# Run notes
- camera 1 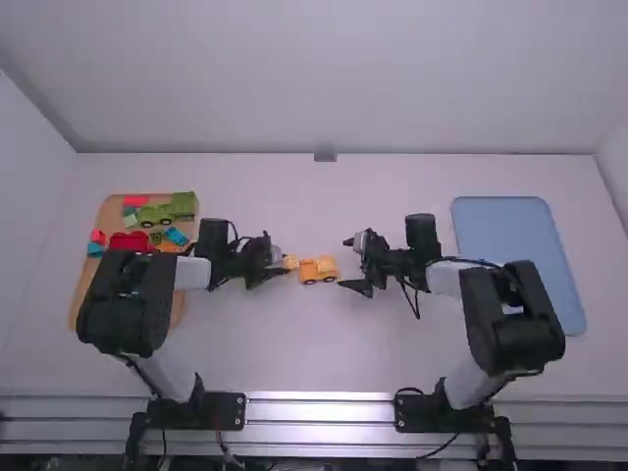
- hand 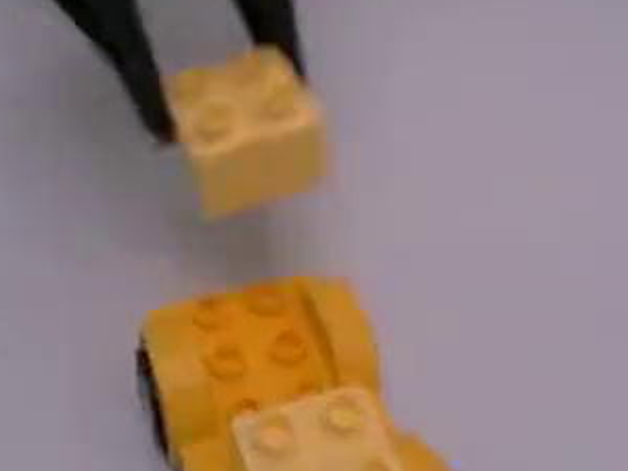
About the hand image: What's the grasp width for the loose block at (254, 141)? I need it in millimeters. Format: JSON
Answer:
{"estimate_mm": 34}
